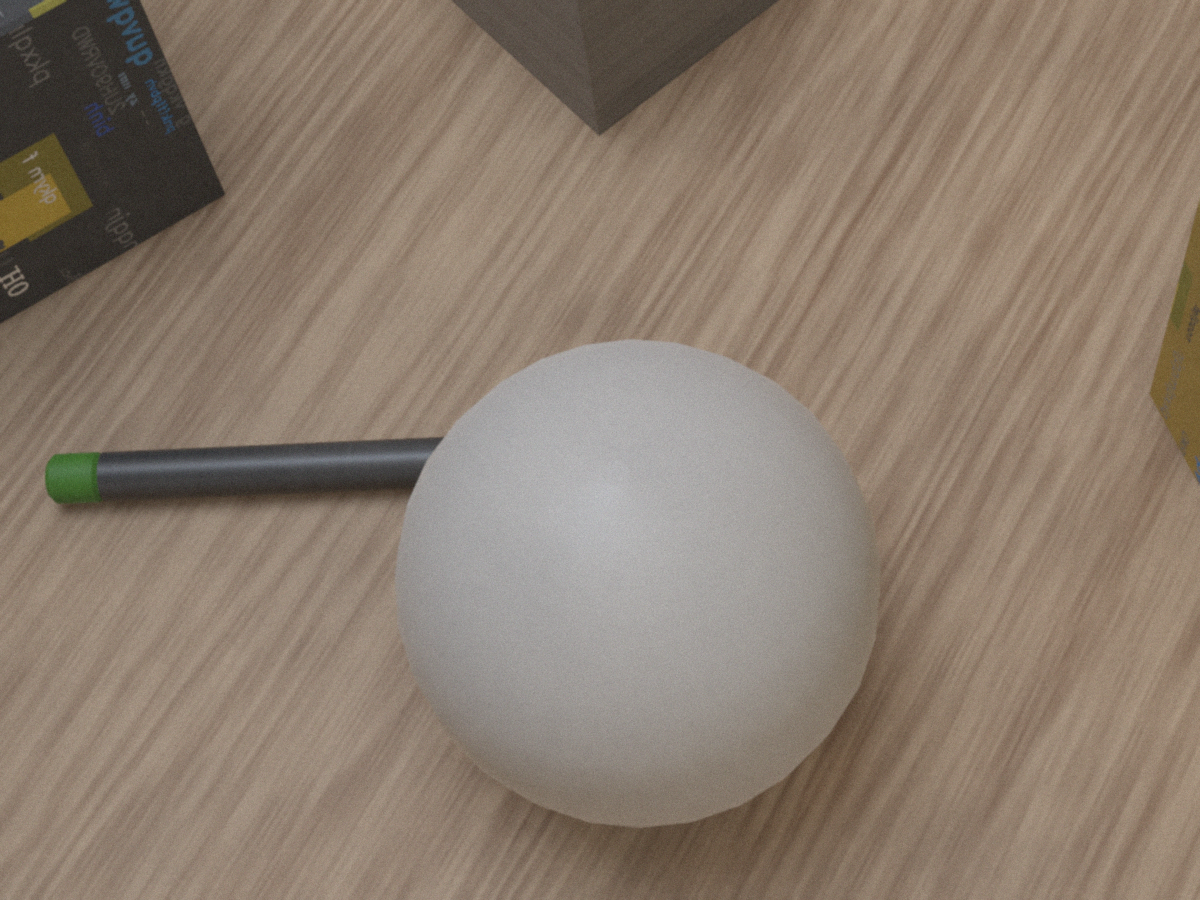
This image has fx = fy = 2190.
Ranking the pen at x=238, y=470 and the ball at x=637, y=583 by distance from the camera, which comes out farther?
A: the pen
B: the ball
A
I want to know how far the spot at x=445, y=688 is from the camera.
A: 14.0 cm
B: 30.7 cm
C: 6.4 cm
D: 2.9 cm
B
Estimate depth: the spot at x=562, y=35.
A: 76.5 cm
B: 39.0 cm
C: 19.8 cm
B
